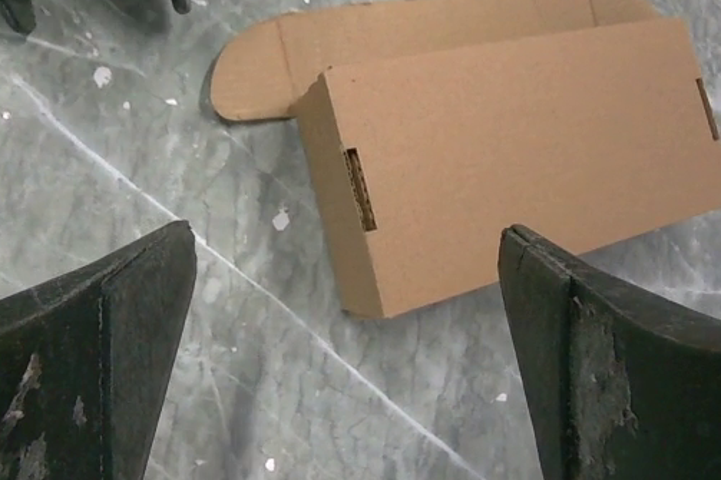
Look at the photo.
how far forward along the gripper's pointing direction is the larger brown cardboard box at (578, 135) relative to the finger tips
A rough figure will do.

About 8 centimetres

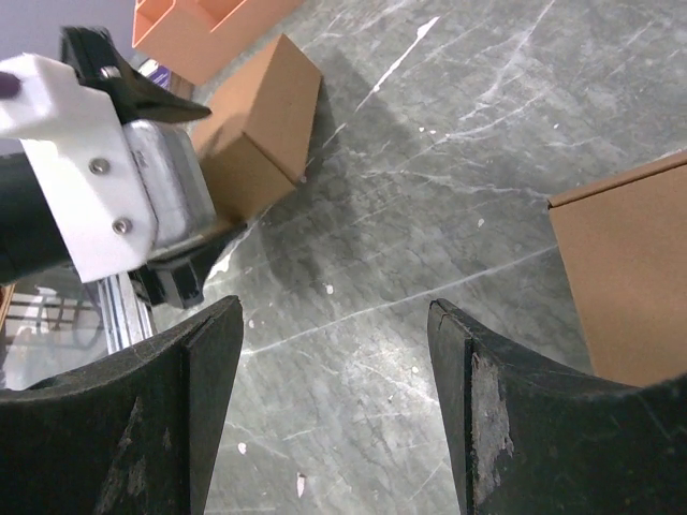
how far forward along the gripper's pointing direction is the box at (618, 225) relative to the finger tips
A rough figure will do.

About 4 centimetres

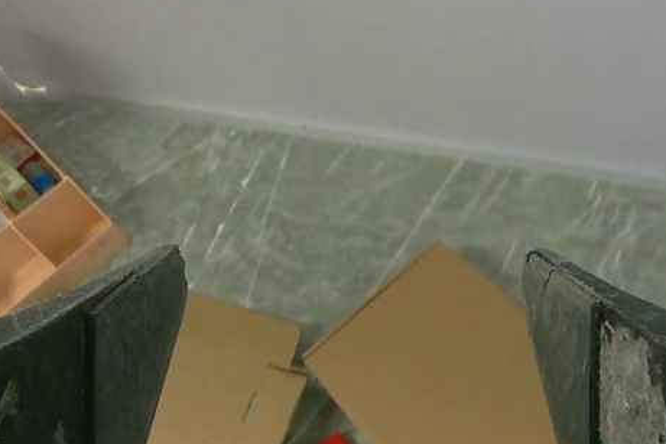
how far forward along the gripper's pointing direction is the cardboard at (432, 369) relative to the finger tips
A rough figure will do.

About 12 centimetres

